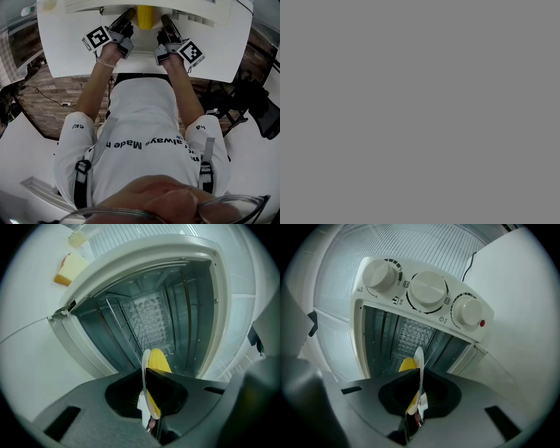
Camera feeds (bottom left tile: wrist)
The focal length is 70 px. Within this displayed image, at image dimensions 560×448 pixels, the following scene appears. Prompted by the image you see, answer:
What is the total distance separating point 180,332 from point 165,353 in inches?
5.66

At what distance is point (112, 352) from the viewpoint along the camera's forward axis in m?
0.164

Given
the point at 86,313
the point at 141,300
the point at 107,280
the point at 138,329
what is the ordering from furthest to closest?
the point at 138,329 → the point at 141,300 → the point at 86,313 → the point at 107,280

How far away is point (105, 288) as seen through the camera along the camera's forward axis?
0.072 m

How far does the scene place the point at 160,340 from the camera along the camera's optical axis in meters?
0.365

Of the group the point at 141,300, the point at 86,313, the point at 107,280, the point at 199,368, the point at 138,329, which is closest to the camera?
the point at 107,280

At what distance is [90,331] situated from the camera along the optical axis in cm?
11.9

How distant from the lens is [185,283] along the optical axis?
3.47 inches

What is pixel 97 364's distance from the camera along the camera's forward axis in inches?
4.58

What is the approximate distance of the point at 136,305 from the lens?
0.913 ft

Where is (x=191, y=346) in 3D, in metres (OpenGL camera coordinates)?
(0.138, -0.029, -0.156)

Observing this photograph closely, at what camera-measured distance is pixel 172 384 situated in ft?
0.169

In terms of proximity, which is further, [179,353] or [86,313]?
[179,353]

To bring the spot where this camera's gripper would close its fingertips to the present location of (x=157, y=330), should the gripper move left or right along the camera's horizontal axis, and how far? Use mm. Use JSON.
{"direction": "right", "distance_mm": 74}

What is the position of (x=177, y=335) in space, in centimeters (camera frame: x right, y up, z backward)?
(16.5, 0.2, -28.5)

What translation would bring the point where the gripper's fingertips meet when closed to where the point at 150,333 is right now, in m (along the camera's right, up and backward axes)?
(0.037, 0.069, -0.236)

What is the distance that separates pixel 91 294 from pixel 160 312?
27.0cm

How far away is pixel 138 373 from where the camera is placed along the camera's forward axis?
86 mm

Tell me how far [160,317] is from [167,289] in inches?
4.98

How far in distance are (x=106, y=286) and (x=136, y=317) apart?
0.243 meters

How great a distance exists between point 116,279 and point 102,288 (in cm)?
2.3

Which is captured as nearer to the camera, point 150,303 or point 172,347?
point 150,303

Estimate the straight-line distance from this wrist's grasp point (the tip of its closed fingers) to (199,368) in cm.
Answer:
16.3

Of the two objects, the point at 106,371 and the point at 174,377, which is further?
the point at 106,371

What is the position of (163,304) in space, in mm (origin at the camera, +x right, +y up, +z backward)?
(96, 140, -265)

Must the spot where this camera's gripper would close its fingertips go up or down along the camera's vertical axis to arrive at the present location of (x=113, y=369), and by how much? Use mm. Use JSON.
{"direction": "down", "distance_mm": 27}

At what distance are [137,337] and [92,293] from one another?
0.973 ft
